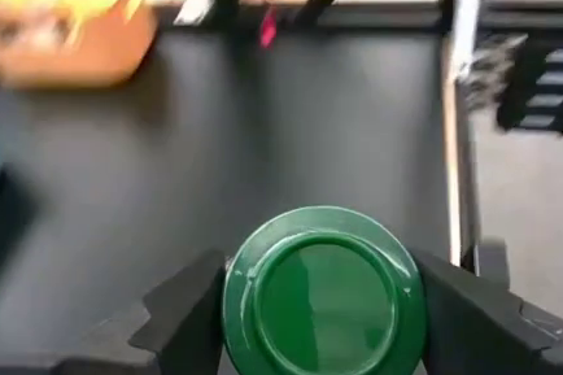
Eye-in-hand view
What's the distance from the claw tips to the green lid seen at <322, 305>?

It's 2.1cm.

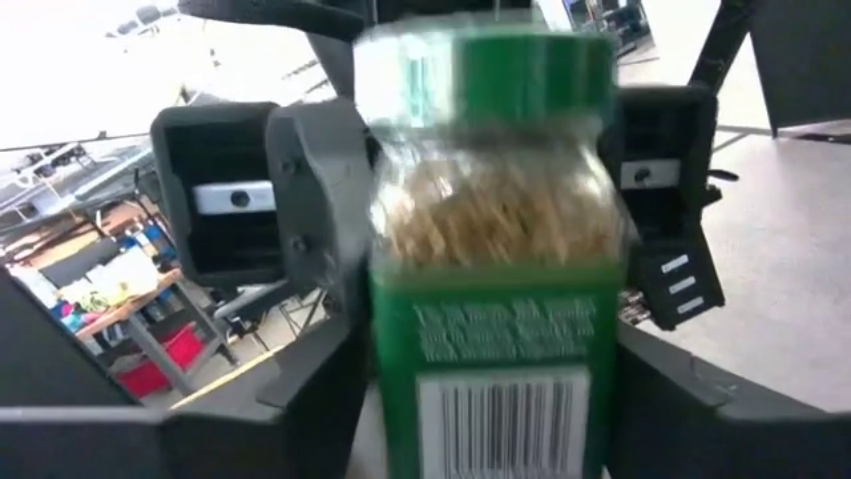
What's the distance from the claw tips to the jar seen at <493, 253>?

It's 4.4cm.

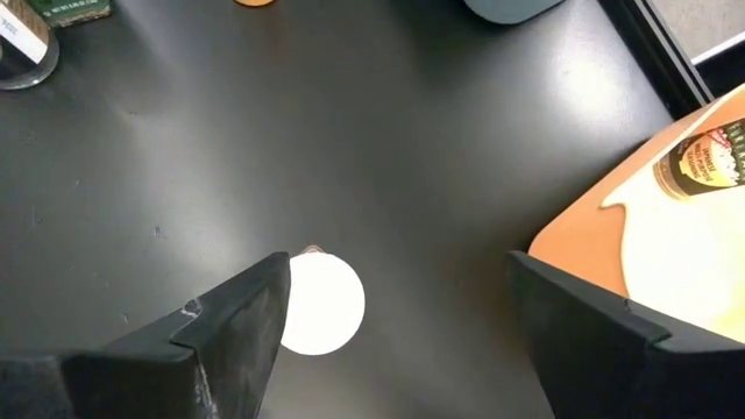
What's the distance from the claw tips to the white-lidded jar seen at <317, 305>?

It's 7.4cm.

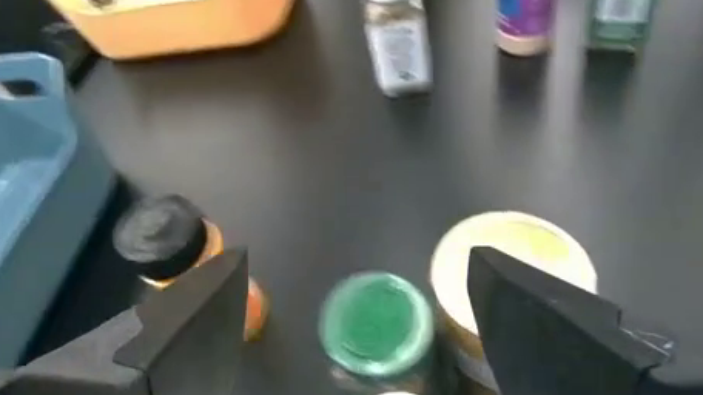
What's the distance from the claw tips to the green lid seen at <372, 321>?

It's 10.2cm.

